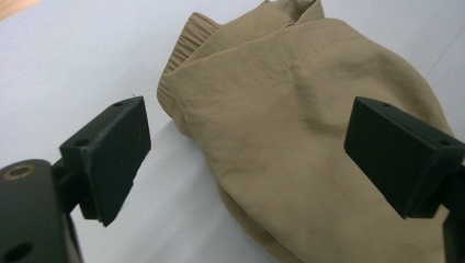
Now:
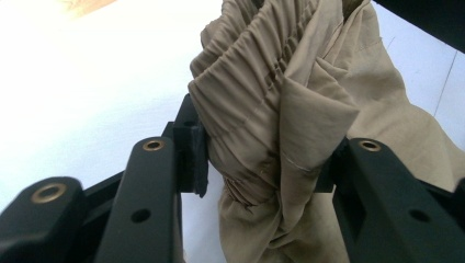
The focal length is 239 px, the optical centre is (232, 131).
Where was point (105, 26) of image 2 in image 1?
out of view
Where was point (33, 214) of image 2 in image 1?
on the gripper
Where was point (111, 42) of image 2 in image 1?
out of view
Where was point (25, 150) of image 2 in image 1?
[32, 114]
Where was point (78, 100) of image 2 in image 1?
[89, 61]
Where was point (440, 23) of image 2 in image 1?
out of view
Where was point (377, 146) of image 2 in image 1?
on the gripper
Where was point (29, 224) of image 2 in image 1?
on the gripper
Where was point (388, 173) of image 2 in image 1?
on the gripper
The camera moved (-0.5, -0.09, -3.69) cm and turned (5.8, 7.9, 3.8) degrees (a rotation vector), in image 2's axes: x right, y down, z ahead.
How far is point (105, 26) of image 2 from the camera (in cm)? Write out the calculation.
Match in image 1: out of view, so can't triangulate
Depth by eye ≈ 26.1 cm
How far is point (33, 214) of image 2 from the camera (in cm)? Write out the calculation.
Match in image 1: it moves with the camera, so can't triangulate
Depth by eye ≈ 5.3 cm
